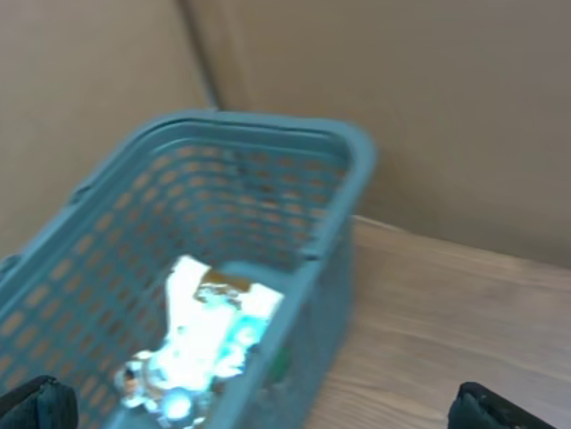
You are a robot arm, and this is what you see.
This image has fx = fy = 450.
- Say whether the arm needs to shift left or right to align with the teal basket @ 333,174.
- Right, as far as I can tell.
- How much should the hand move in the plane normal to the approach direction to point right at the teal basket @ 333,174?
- Shift 3.1 in to the right and 2.8 in down.
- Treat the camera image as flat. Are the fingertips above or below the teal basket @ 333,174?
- In the camera image, the fingertips are below the teal basket @ 333,174.
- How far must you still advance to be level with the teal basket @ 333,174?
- Approximately 15.2 in.
